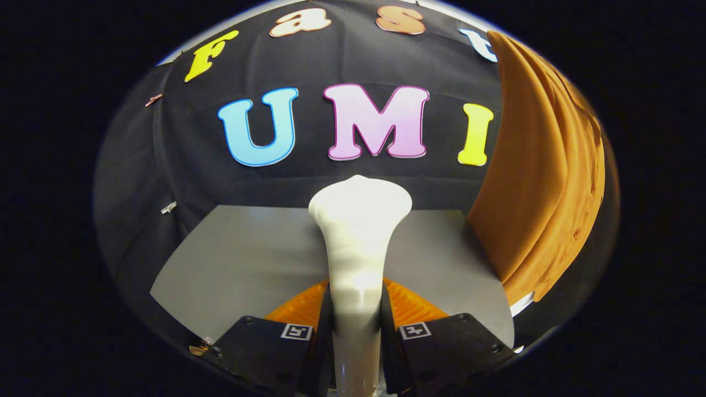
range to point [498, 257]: 18.0 centimeters
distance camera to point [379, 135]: 57.0 centimeters
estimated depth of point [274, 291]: 18.6 centimeters
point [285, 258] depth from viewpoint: 23.1 centimeters
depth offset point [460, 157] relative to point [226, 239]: 37.9 centimeters
